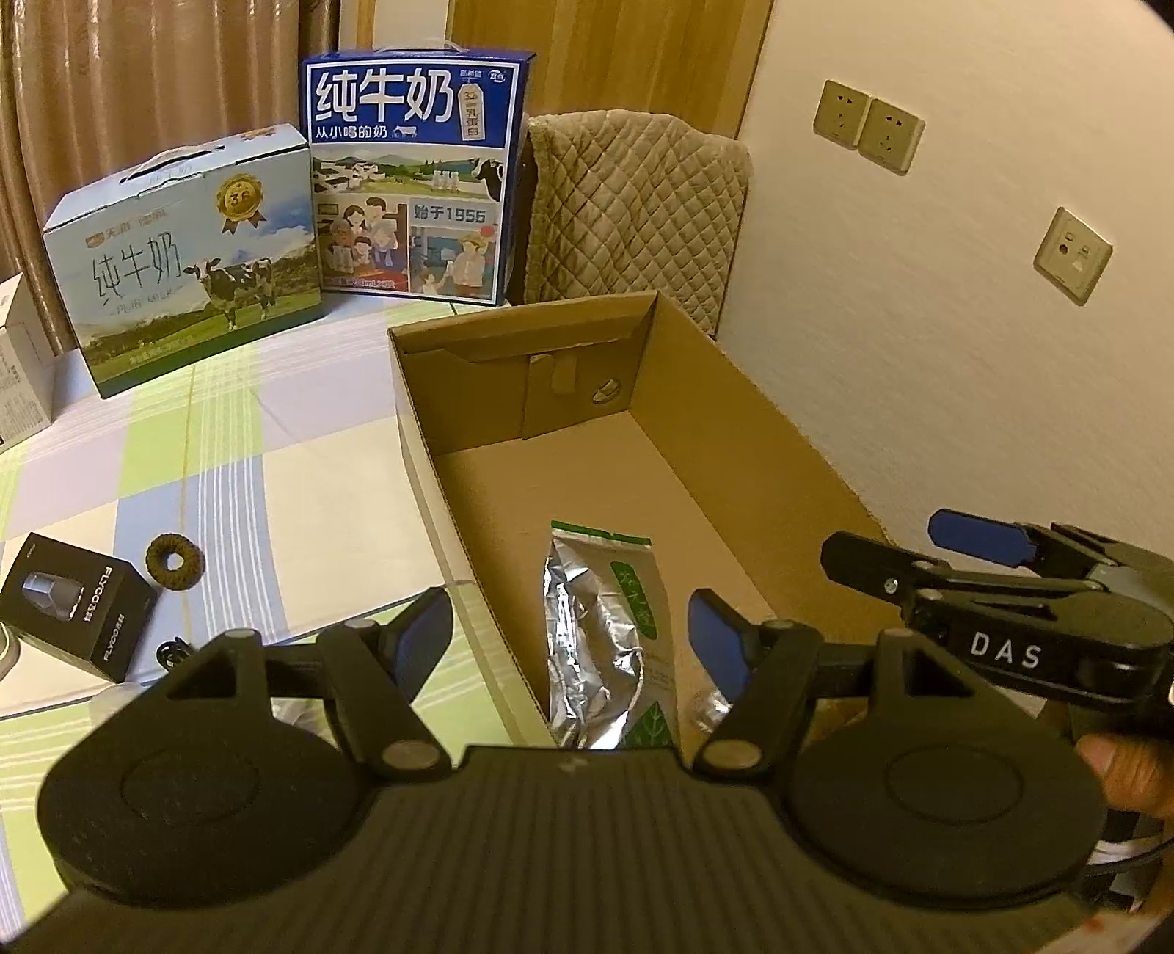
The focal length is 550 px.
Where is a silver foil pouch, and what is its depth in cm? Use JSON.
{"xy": [609, 637], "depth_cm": 30.6}
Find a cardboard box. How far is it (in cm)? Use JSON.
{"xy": [185, 256], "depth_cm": 38.9}
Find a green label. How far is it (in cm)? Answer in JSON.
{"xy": [629, 584], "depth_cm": 34.1}
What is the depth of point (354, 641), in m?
0.088
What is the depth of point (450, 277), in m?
0.564
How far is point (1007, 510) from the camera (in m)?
0.571
